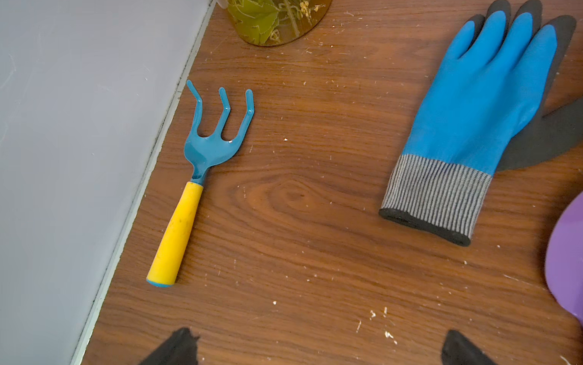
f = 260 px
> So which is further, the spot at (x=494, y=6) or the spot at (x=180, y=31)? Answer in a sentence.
The spot at (x=180, y=31) is the farther one.
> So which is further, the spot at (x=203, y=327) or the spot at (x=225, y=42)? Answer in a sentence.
The spot at (x=225, y=42) is the farther one.
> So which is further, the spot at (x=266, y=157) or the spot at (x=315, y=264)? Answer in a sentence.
The spot at (x=266, y=157) is the farther one.
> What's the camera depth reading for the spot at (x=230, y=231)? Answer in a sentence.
That's 28.0 centimeters.
